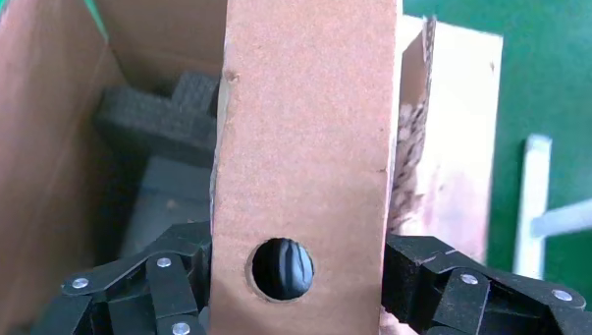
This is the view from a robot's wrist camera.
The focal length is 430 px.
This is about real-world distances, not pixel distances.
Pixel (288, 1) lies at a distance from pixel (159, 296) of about 8.8 cm.
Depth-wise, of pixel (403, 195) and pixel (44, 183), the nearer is pixel (403, 195).
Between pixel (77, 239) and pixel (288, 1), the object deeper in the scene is pixel (77, 239).
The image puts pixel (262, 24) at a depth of 12.6 cm.
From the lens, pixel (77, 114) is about 39.1 cm away.
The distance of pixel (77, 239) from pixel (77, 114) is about 13.7 cm.
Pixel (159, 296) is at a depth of 9.4 cm.
